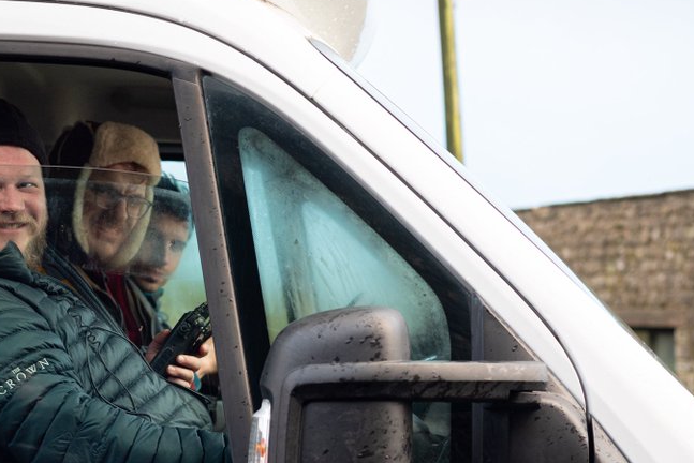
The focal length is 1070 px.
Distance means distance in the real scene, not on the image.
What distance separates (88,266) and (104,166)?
18cm

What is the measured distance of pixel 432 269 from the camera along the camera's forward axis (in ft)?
5.09

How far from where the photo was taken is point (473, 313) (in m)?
1.53

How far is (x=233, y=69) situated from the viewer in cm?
161

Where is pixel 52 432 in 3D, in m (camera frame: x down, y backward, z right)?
(0.31, -1.58, -0.45)

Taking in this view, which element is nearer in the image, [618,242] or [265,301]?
[265,301]

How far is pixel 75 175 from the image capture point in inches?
68.9

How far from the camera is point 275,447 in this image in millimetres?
1314

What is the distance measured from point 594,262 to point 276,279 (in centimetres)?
1598

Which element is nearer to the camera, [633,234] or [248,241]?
[248,241]

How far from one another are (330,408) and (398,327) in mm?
136

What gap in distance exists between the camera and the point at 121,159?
178 cm

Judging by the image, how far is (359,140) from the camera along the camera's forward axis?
5.19 ft

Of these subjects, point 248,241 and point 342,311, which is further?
point 248,241

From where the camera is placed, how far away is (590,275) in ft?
56.4

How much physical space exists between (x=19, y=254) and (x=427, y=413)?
2.31 feet

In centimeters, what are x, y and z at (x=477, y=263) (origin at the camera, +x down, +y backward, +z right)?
(5, -152, 18)

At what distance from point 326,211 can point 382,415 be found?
422 mm

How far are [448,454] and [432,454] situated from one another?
2cm

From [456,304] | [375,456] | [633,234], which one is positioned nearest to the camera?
[375,456]

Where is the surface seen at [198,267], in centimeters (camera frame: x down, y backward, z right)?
(5, -163, -23)

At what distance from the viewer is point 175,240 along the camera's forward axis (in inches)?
66.1

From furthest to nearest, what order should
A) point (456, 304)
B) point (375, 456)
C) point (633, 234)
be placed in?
point (633, 234) > point (456, 304) > point (375, 456)
